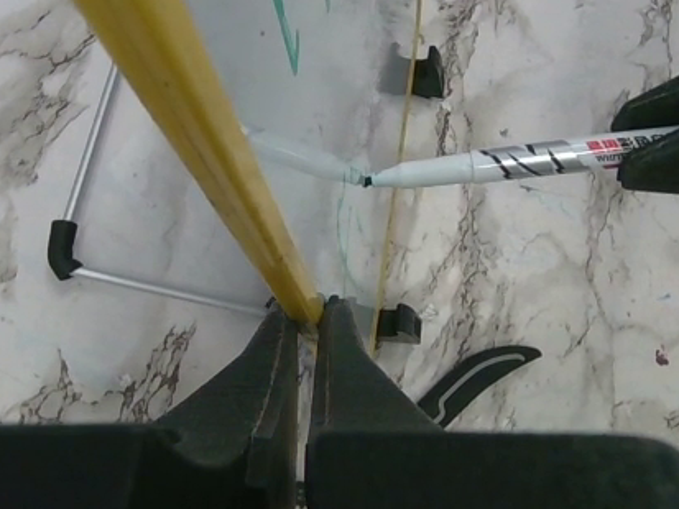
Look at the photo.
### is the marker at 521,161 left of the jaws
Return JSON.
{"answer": false}

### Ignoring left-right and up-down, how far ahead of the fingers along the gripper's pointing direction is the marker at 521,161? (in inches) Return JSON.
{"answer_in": 2.0}

